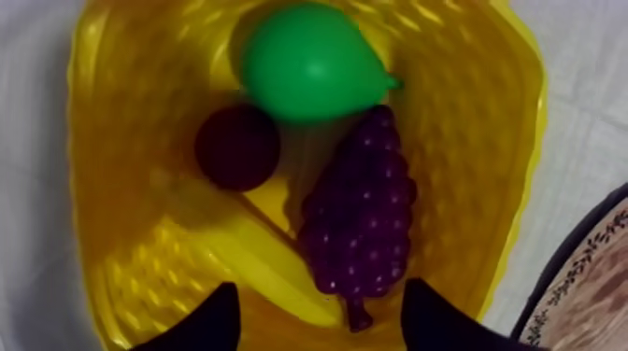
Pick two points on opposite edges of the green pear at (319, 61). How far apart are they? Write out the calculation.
True size: about 6.6 cm
Edges: (258, 104), (361, 33)
Apparent size = sqrt((361 - 258)^2 + (104 - 33)^2) = 125 px
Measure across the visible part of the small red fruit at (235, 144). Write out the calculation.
True size: about 5.3 cm
Edges: (208, 117), (268, 177)
Apparent size = sqrt((268 - 208)^2 + (177 - 117)^2) = 85 px
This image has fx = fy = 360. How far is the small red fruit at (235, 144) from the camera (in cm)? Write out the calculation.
Distance from the camera = focal length * true size / apparent size = 360 * 5.3 / 85 = 22.4 cm
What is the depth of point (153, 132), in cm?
18.9
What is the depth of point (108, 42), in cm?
13.1
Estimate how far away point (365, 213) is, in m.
0.19
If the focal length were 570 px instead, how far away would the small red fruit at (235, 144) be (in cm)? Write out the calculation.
Distance from the camera = focal length * true size / apparent size = 570 * 5.3 / 85 = 35.5 cm
